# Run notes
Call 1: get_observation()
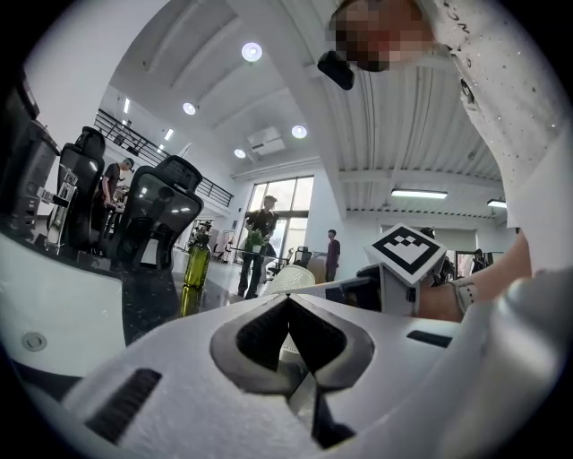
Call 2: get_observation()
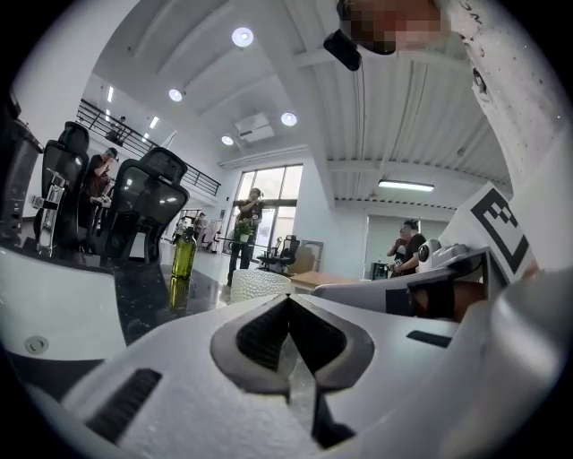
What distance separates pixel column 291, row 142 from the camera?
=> about 467 centimeters
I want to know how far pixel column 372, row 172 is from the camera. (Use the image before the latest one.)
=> about 234 centimeters
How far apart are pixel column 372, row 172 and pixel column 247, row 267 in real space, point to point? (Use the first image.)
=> about 298 centimeters
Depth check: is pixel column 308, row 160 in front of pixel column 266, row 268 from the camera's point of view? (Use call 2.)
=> no
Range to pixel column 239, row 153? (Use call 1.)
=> about 520 centimeters
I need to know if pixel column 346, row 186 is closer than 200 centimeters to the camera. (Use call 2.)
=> no
